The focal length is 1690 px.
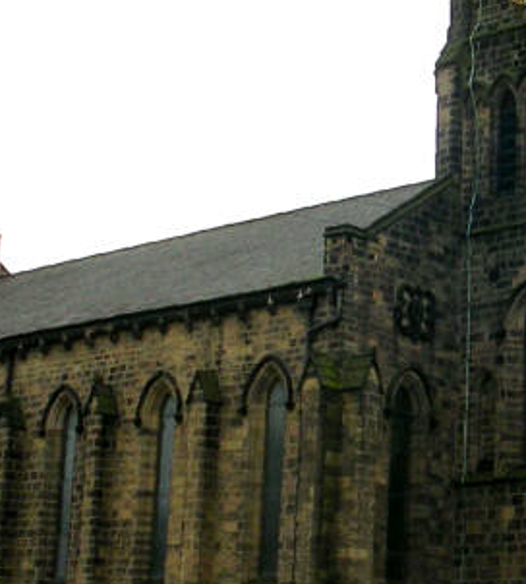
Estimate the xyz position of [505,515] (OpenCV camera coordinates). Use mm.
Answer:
(5514, 5080, 38231)

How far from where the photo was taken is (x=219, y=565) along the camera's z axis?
39616mm

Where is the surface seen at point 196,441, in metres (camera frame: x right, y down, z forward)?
(-1.57, 3.54, 40.11)

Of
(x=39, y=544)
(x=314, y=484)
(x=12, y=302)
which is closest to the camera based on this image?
(x=314, y=484)

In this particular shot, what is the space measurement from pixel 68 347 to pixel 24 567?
5895 mm

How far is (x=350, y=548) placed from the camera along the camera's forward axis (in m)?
36.4

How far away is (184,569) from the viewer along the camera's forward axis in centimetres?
3966

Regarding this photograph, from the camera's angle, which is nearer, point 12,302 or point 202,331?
point 202,331

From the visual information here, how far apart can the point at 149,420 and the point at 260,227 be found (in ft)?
27.2

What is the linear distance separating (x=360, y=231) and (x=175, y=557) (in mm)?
9044

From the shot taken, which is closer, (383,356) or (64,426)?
(383,356)

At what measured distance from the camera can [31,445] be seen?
45.8 meters

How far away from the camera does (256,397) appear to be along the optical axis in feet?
130

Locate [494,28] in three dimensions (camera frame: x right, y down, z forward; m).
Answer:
(5.81, -6.64, 42.15)

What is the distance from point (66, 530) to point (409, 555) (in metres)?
10.4

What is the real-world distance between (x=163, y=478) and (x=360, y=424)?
737 centimetres

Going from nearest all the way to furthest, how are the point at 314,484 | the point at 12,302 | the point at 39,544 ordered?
the point at 314,484, the point at 39,544, the point at 12,302

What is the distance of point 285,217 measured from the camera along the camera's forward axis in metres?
48.1

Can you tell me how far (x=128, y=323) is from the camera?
43117 millimetres

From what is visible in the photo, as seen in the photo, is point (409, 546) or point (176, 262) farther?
point (176, 262)

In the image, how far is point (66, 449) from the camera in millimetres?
45363

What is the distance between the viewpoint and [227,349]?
40478mm

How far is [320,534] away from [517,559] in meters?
4.63
